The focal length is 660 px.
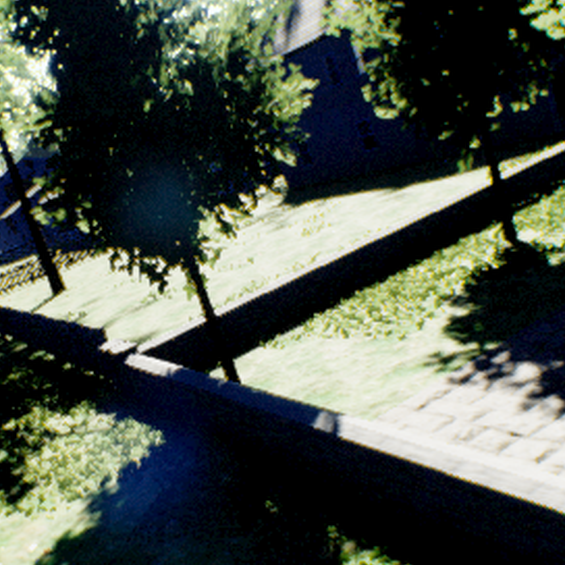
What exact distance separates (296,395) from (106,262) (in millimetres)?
27169

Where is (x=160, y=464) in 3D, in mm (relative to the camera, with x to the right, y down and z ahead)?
(-1738, 2559, 9039)

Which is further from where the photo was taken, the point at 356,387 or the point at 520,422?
the point at 356,387

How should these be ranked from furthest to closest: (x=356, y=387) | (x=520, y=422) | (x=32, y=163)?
(x=32, y=163)
(x=356, y=387)
(x=520, y=422)

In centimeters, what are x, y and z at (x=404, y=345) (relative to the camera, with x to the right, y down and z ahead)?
(178, 102, 1090)

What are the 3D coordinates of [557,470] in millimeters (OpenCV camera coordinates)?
(2473, 1779, 6732)

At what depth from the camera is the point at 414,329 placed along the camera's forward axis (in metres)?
11.5

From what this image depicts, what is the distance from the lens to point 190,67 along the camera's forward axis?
31.7 ft

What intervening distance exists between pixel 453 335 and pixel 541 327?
1184 mm

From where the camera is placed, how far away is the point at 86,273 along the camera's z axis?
33.9m

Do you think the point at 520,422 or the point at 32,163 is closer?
the point at 520,422

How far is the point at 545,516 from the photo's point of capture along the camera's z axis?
511 cm

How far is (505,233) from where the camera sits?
584 inches

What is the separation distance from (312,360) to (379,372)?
1579 mm

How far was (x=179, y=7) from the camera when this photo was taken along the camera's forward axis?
1040cm

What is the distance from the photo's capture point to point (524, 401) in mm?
8165

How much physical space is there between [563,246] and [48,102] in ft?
30.9

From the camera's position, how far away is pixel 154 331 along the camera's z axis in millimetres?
16822

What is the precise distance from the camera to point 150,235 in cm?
1057

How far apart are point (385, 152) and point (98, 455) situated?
26.6 metres

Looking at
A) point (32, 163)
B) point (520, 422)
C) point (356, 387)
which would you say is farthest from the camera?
point (32, 163)

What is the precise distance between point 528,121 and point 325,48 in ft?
36.4
